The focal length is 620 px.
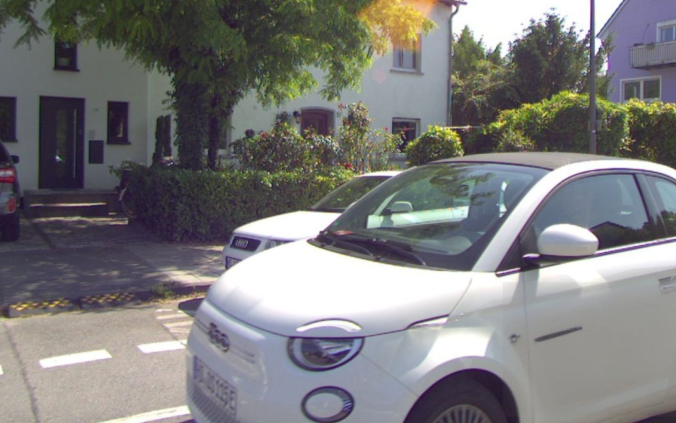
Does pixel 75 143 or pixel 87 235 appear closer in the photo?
pixel 87 235

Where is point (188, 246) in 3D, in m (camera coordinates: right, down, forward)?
(-2.09, 0.47, 8.72)

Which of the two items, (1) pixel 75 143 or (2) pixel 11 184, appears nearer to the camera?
(2) pixel 11 184

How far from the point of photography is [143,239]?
29.9ft

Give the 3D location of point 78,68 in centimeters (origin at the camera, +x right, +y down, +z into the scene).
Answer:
(-628, -331, 1465)

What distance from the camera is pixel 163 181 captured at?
10120 millimetres

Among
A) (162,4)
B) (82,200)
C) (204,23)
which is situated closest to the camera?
(204,23)

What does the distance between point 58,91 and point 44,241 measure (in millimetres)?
7307

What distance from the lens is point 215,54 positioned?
11.9 m

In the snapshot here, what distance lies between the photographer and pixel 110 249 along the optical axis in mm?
8124

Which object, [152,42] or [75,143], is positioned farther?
[75,143]

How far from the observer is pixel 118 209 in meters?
12.2

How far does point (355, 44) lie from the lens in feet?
36.9

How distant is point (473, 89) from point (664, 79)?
66.6 ft

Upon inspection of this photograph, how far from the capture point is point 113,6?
372 inches

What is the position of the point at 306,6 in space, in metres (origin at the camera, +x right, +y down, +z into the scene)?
(-0.44, -2.71, 8.41)

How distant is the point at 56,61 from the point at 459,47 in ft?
47.7

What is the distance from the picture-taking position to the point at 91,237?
9.16 metres

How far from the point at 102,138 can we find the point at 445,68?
11490 mm

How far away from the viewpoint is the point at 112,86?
15110mm

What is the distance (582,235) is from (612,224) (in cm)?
15

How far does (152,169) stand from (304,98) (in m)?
8.86

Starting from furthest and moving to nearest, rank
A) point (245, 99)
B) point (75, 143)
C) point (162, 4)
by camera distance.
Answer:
point (245, 99) → point (75, 143) → point (162, 4)
